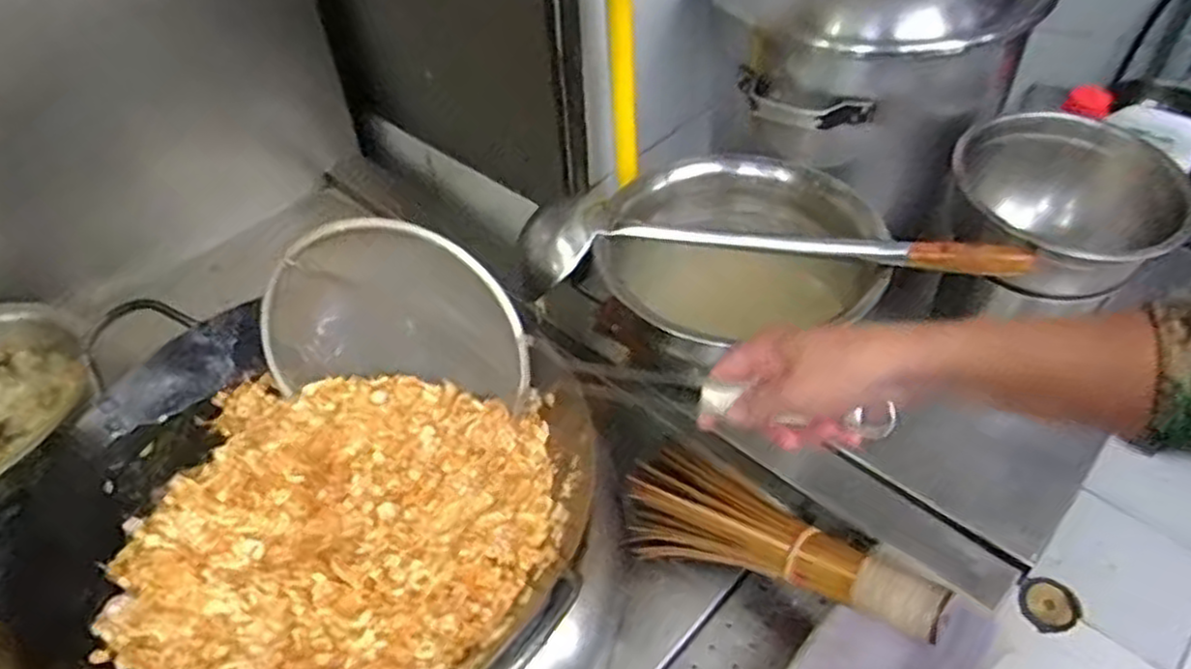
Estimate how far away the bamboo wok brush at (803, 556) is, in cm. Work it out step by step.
Edge pixels: (627, 494), (946, 588)
Actual size across the line of sight ≈ 29.3 cm
Apparent size = sqrt((946 - 627)^2 + (588 - 494)^2) = 333 px
Focal length ≈ 760 px
Distance = focal length * actual size / apparent size = 760 * 29.3 / 333 = 66.9 cm
